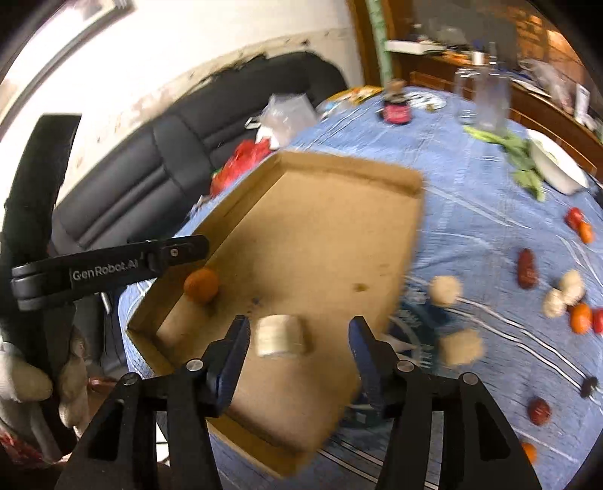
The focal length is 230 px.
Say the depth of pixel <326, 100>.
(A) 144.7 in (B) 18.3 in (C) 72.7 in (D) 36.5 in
(D) 36.5 in
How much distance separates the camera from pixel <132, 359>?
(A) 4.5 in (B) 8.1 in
(B) 8.1 in
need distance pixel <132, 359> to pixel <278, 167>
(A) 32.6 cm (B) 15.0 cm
(A) 32.6 cm
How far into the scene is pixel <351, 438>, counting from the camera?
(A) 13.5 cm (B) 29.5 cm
(A) 13.5 cm
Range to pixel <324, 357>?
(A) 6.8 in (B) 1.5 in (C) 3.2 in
(A) 6.8 in
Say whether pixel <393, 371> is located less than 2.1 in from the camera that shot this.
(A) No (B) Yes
(A) No
